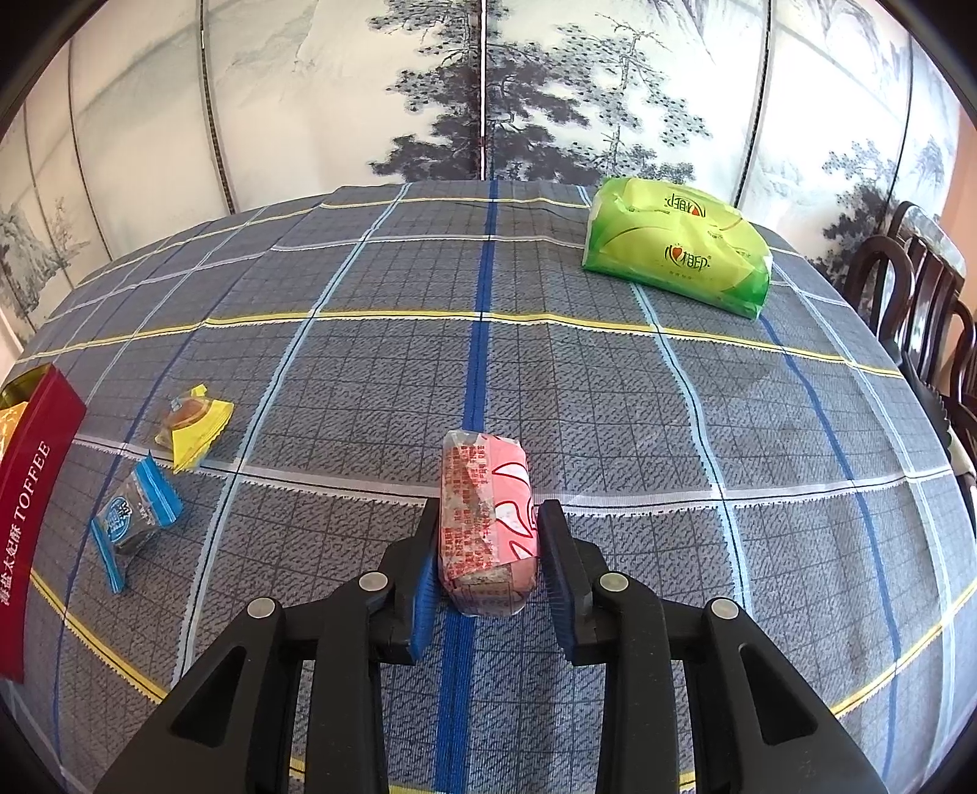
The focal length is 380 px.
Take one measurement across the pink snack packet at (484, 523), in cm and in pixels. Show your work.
Actual size ≈ 2.6 cm
Edge pixels: (439, 522), (535, 525)
Size in pixels = sqrt((535 - 439)^2 + (525 - 522)^2) = 96 px
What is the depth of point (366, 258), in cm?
25.5
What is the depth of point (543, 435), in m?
0.152
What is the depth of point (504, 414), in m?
0.160
